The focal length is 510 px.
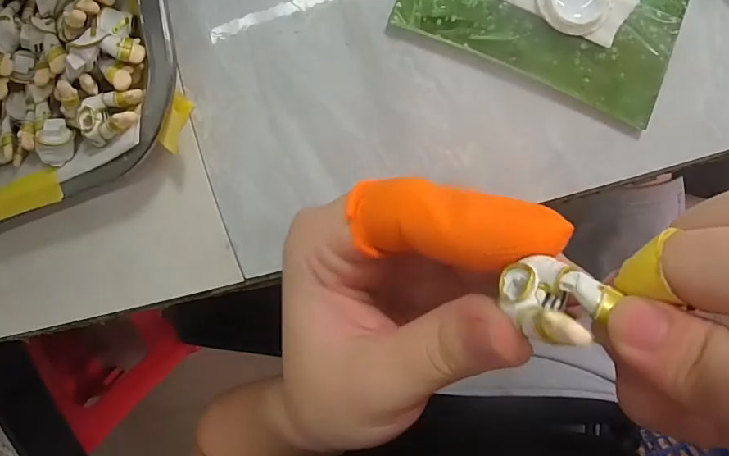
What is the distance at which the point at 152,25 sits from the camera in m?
0.16

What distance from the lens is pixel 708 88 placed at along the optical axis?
0.16 m

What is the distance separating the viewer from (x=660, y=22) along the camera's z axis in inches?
6.05

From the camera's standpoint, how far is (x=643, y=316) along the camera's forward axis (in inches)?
3.38

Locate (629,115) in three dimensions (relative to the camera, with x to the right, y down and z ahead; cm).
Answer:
(9.9, -4.2, 16.8)

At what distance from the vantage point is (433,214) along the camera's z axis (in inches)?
4.55

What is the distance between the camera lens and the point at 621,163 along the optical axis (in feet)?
0.58

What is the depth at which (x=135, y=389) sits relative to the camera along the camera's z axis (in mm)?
881

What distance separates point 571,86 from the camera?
16.8 centimetres

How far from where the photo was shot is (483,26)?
0.542 ft
